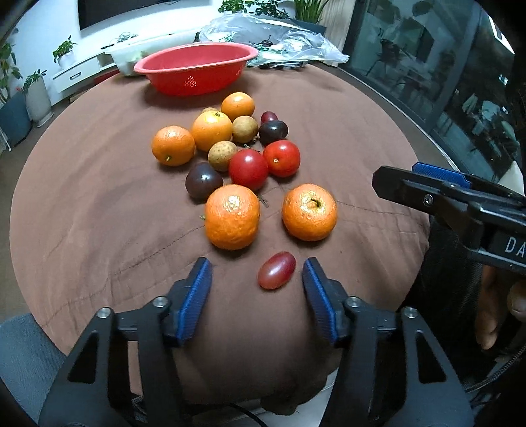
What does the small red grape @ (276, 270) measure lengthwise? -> approx. 1.1 inches
